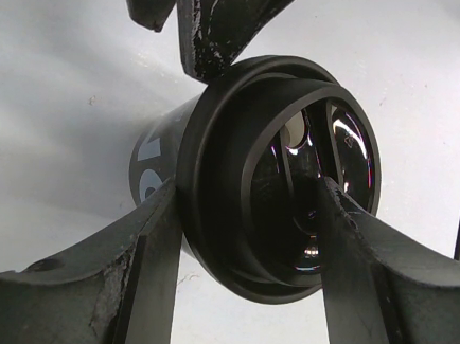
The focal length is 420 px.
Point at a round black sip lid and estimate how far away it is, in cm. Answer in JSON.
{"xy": [273, 126], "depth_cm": 12.7}
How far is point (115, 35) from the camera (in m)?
0.216
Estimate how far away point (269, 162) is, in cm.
13.4
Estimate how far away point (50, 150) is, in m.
0.196
